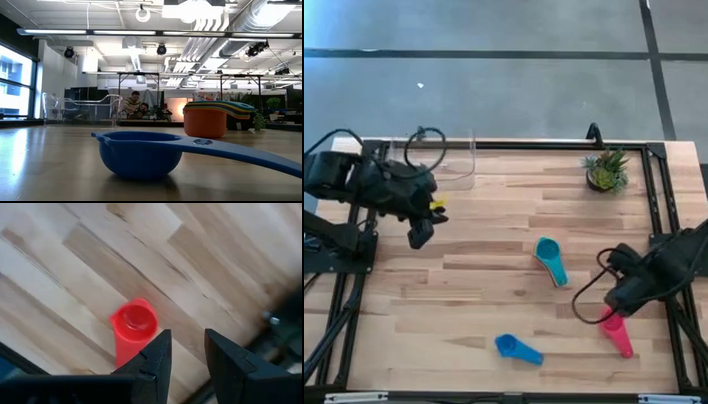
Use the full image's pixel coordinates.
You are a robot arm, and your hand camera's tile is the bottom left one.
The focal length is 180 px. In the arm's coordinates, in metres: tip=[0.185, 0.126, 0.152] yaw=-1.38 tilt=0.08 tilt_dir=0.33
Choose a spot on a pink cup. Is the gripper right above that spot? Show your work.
Pink cup: pixel (134, 322)
Spot straight below the gripper: (181, 286)
Offset right in the image ≈ -0.069 m
Offset up in the image ≈ -0.050 m
Image right, in the arm's axes = (cos(yaw), sin(yaw)) = (cos(-1.38), sin(-1.38)) = (0.190, -0.982)
Image up, in the arm's axes = (-sin(yaw), cos(yaw)) = (0.982, 0.190)
Move = offset right · image right + offset up · image up = -0.069 · (0.190, -0.982) + (-0.050) · (0.982, 0.190) = (-0.062, 0.058) m
Goal = tip + move = (0.185, 0.126) + (-0.062, 0.058) = (0.123, 0.184) m
Length of the move = √((-0.062)² + 0.058²) = 0.085 m
Lined up (within 0.02 m)? 0.085 ≥ 0.02, so no
